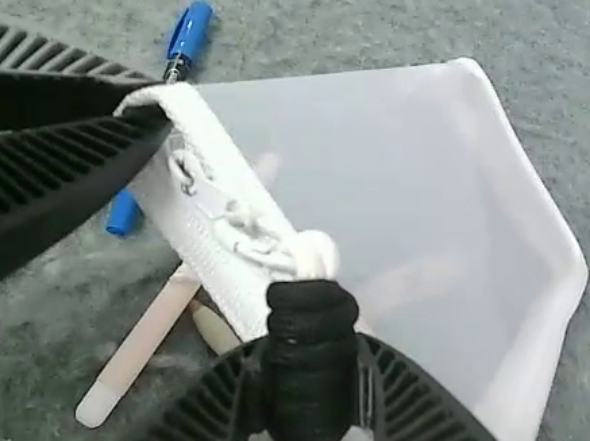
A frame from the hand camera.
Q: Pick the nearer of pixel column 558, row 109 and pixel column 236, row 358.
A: Pixel column 236, row 358.
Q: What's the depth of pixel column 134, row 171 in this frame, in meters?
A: About 0.165 meters.
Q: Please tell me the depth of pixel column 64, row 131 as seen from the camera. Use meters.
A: About 0.159 meters.
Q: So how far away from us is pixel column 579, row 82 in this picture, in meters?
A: About 0.347 meters.
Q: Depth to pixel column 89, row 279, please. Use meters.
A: About 0.262 meters.
